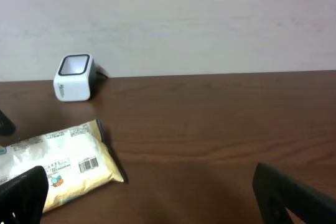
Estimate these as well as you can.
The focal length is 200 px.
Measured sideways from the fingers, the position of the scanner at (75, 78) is 17.2 cm to the left.
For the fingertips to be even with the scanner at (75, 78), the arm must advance 38.7 cm.
